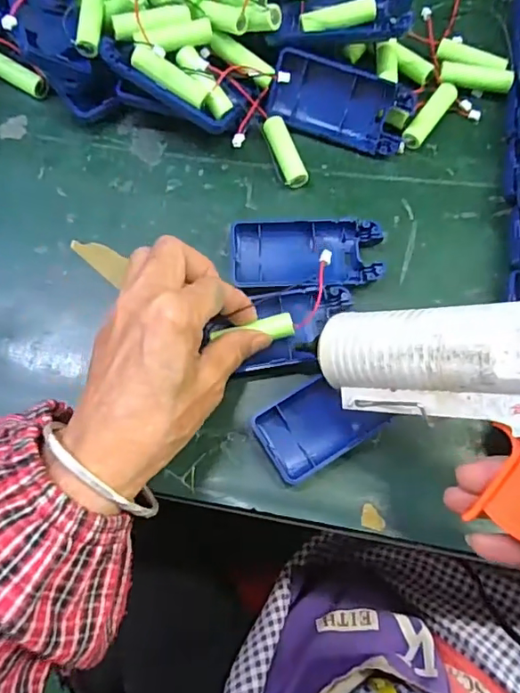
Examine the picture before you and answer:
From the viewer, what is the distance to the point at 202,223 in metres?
0.35

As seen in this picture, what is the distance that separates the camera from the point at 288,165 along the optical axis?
1.154 ft

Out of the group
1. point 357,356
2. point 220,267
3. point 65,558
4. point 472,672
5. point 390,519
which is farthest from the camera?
point 472,672

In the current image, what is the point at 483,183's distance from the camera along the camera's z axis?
36.4 centimetres

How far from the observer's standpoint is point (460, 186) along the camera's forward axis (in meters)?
0.36

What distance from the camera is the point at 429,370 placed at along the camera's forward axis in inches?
9.15

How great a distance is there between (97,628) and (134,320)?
0.14 metres

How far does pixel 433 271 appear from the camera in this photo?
0.35 metres

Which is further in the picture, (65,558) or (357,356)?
(357,356)

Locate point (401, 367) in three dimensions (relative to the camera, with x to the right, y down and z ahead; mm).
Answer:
(63, 9, 241)

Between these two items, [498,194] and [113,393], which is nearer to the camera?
[113,393]

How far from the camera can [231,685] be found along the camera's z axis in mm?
423

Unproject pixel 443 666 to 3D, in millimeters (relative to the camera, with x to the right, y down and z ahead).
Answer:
(156, 272, 458)

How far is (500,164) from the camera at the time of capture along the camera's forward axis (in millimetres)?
367

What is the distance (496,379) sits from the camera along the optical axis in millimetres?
214

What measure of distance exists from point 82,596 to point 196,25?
1.074ft

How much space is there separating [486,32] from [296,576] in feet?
1.60

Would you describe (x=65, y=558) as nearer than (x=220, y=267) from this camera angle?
Yes

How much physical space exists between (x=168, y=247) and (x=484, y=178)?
0.23 metres

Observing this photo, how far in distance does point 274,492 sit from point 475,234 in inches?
8.29

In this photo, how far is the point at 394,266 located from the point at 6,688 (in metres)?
0.30

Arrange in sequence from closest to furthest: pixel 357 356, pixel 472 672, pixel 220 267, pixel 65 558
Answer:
pixel 65 558
pixel 357 356
pixel 220 267
pixel 472 672

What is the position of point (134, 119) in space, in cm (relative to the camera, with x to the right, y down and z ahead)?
(-8.7, -15.7, 37.4)
